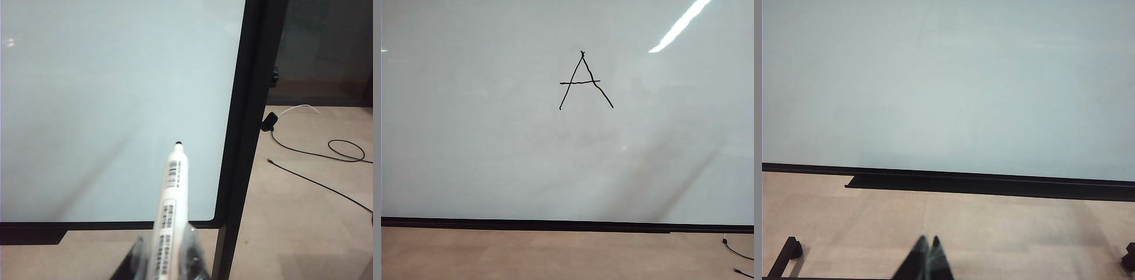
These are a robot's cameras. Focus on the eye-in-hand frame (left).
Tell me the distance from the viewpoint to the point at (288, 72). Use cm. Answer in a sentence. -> The estimated depth of the point at (288, 72) from the camera is 231.1 centimetres.
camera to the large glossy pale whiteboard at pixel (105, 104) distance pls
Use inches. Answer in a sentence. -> The z-distance from the camera to the large glossy pale whiteboard at pixel (105, 104) is 11.5 inches.
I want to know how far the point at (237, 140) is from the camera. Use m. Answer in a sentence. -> Looking through the camera, the point at (237, 140) is about 0.318 metres away.
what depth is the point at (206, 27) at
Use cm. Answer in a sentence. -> From the viewpoint of this photo, the point at (206, 27) is 25.8 centimetres away.
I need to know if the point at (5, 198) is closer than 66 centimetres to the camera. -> yep
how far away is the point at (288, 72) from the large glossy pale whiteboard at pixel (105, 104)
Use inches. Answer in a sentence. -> The point at (288, 72) lies at a distance from the large glossy pale whiteboard at pixel (105, 104) of about 90.3 inches.
